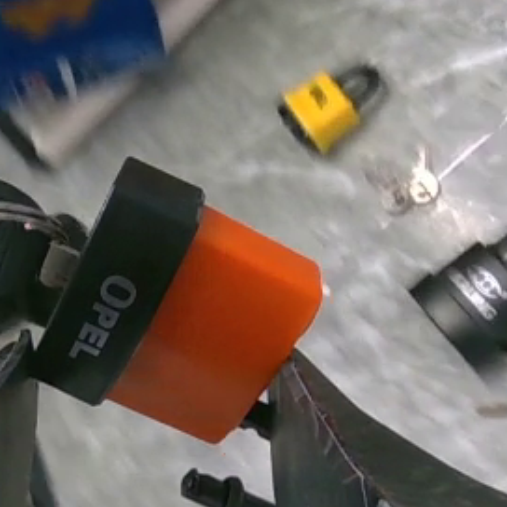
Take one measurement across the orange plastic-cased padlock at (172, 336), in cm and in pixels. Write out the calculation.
True span ~ 4.2 cm
Edge pixels: (137, 410), (229, 218)
Apparent span = sqrt((229 - 137)**2 + (410 - 218)**2) = 213 px
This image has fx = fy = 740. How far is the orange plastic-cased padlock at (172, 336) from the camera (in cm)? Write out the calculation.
Distance = focal length * true span / apparent span = 740 * 4.2 / 213 = 14.6 cm
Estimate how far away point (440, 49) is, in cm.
48.4
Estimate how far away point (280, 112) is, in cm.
51.8
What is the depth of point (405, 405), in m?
0.41
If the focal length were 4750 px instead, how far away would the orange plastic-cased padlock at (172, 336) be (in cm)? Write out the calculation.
Distance = focal length * true span / apparent span = 4750 * 4.2 / 213 = 93.7 cm
